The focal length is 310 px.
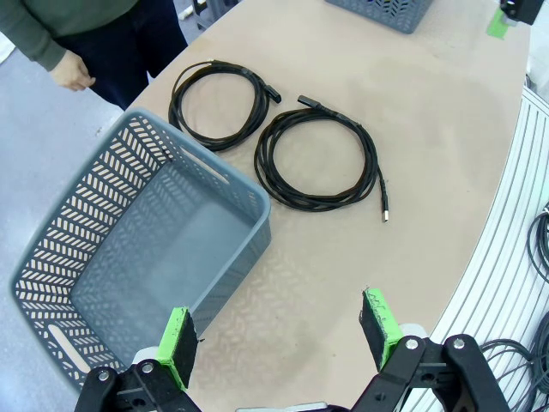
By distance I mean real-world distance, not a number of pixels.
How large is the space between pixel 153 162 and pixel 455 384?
437 millimetres

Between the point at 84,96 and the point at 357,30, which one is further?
the point at 84,96

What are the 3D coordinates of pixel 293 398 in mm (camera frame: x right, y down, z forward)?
(25, 239, 345)

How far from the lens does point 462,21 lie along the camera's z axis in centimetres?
49.7

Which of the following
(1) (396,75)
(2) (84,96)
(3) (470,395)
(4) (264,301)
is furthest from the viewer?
(2) (84,96)

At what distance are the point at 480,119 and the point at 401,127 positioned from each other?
6.25 inches

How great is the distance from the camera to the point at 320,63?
48.2cm

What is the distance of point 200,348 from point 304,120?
352 millimetres

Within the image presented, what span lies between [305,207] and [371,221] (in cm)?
9.1

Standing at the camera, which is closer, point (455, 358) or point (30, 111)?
point (455, 358)

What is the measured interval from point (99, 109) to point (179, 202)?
5.035ft

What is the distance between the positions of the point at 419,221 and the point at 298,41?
0.37 meters

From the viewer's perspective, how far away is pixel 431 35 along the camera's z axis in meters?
0.49

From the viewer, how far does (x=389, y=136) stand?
0.43m

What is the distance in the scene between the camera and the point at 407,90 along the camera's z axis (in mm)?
453

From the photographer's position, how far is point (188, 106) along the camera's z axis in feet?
1.58

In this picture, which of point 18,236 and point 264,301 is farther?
point 18,236

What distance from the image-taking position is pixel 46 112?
1595mm

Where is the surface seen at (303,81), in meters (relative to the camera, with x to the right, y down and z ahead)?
(0.047, -0.210, 0.474)

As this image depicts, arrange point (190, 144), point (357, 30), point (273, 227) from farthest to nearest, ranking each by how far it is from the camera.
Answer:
point (357, 30) → point (273, 227) → point (190, 144)

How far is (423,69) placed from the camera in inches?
18.25

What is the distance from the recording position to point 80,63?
583 millimetres

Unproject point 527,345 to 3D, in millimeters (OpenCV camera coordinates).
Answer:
(519, 277, 437)
